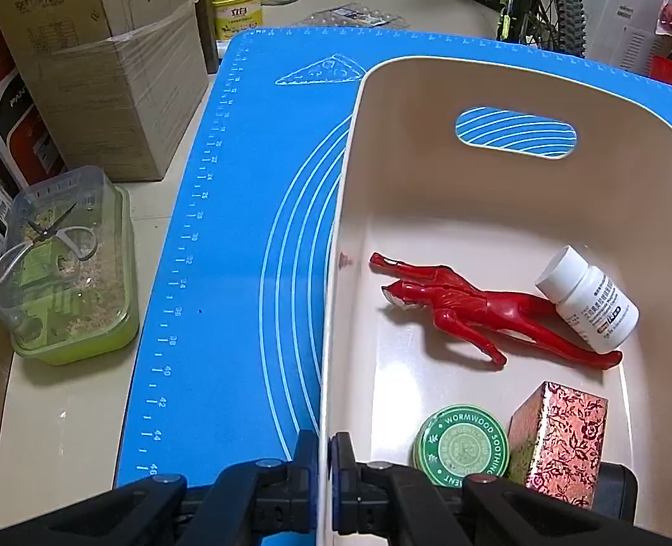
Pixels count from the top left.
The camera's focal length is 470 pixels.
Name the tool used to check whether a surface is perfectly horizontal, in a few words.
a spirit level
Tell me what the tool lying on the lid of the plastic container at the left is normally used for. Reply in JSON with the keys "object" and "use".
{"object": "scissors", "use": "cutting"}
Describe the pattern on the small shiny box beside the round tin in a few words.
dark floral, leafy pattern
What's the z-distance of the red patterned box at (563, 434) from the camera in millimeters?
188
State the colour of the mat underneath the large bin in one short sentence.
The mat is blue.
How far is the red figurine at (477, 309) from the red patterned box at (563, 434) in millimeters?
93
